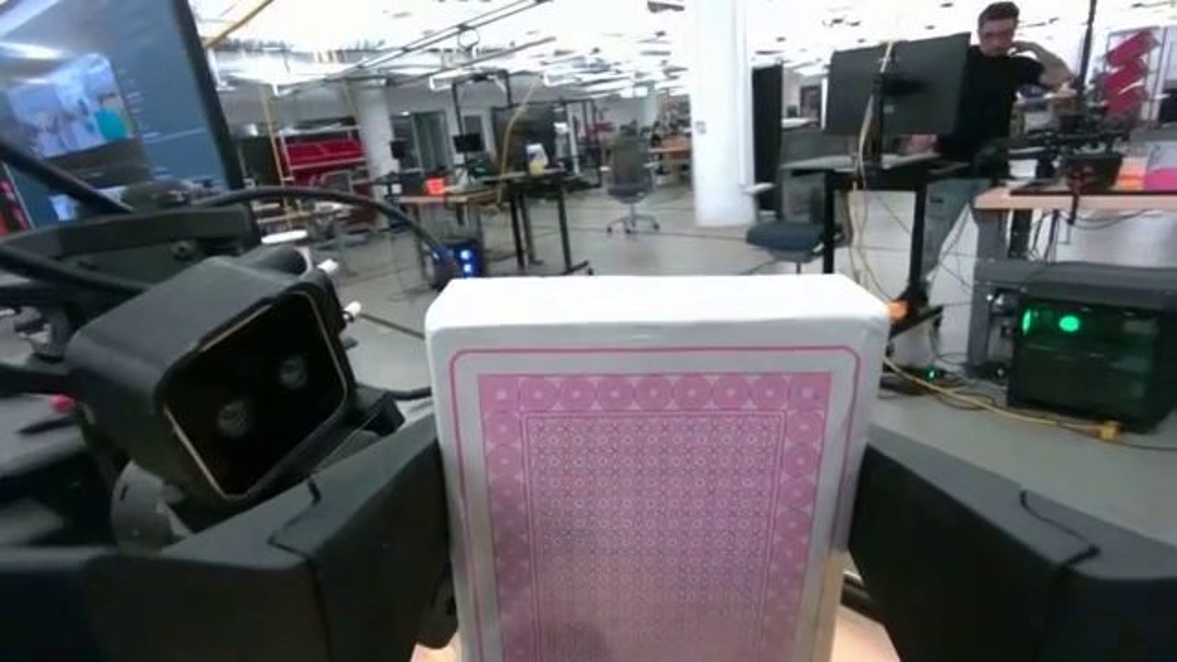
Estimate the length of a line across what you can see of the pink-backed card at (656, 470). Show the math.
True size ~ 6.2 cm
Edge pixels: (447, 470), (854, 470)
Size in pixels = 854 - 447 = 407 px
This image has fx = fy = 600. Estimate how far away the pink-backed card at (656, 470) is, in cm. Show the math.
Distance = focal length * true size / size in pixels = 600 * 6.2 / 407 = 9.1 cm
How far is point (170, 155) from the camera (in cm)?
71.3
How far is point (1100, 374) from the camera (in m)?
2.286
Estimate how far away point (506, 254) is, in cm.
545.5
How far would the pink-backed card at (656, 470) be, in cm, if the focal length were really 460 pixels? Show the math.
Distance = focal length * true size / size in pixels = 460 * 6.2 / 407 = 7.0 cm
